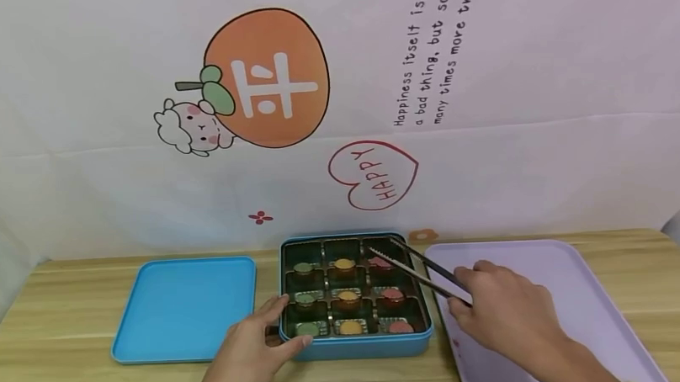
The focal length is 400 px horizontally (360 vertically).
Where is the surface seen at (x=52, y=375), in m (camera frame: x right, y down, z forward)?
(-0.366, 0.260, 0.445)

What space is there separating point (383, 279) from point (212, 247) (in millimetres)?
273

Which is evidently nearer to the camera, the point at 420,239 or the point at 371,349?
the point at 371,349

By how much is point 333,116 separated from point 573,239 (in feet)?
1.51

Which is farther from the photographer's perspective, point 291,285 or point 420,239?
point 420,239

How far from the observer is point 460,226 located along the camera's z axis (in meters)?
0.64

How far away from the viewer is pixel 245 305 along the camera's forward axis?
53.1cm

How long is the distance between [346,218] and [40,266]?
0.51 meters

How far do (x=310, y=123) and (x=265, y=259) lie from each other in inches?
11.34

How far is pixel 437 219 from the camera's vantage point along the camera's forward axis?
618mm

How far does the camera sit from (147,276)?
0.56 m

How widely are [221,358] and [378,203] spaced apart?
30.9 centimetres

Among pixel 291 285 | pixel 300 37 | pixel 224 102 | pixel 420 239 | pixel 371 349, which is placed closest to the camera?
pixel 300 37

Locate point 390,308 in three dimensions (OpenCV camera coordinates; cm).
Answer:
(6.9, 17.9, 54.4)

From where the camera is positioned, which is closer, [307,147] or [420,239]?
[307,147]

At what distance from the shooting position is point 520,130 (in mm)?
499

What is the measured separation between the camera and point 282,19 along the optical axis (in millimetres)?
369

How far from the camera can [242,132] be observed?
451mm

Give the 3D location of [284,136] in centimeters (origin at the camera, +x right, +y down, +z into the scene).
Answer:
(-6.4, -6.8, 46.0)

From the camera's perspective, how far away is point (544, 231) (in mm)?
664

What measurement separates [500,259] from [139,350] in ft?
1.63

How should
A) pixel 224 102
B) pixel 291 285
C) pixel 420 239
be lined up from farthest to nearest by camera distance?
pixel 420 239, pixel 291 285, pixel 224 102

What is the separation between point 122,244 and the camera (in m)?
0.59
